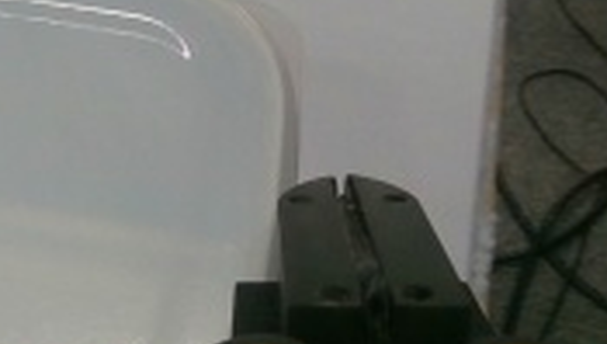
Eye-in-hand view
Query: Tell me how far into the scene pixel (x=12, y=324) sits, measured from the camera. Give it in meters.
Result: I'd estimate 0.169 m.
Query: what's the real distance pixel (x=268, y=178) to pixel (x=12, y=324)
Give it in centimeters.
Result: About 6.9 cm, straight-line.
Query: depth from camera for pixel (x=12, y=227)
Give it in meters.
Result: Somewhere near 0.182 m.
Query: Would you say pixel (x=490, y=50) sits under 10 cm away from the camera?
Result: No.
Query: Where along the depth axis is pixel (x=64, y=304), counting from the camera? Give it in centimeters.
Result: Estimated at 17.2 cm.
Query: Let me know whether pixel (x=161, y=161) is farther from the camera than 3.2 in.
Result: Yes.
